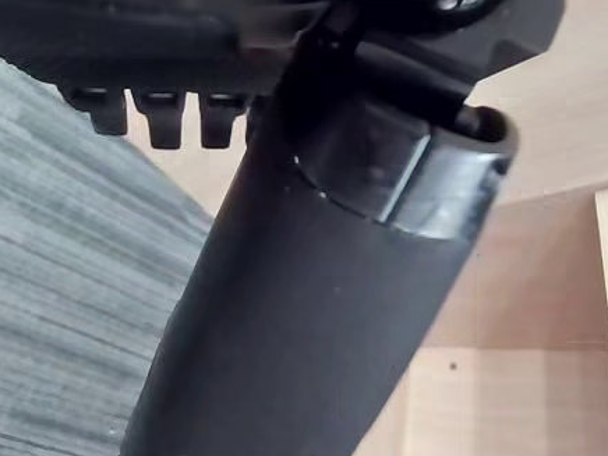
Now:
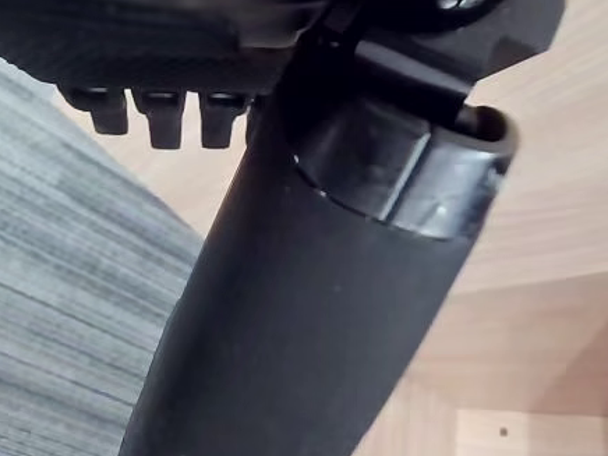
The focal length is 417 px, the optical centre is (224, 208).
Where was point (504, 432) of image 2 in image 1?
[453, 367]
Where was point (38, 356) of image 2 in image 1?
[2, 291]
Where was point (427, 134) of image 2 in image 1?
on the gripper
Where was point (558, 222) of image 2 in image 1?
hidden
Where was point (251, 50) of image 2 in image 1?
on the gripper
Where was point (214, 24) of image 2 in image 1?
on the gripper
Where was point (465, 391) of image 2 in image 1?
hidden
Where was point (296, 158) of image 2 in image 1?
on the gripper
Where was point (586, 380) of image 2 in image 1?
[530, 311]
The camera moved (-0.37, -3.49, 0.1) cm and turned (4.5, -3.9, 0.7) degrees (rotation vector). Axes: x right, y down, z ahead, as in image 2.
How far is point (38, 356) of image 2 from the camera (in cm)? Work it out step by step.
Match in image 1: (2, 291)
Lens distortion: small
Without the rotation = (2, 291) rotated by (-4.5, 3.9, -0.7) degrees = (35, 325)
Disparity in y = 325 - 356 = -31 px
Pixels from centre = 325 - 208 = 117 px
Depth = (focal length × move down - pixels from centre × move ahead) / disparity = (417 × (-3.49) - 117 × 0.1) / (-31) = (-1455.33 - 11.7) / (-31) = -1467.03 / (-31) = 47.3 cm
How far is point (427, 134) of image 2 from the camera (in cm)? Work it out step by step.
Match in image 1: it moves with the camera, so can't triangulate
Estimated depth ≈ 4.3 cm
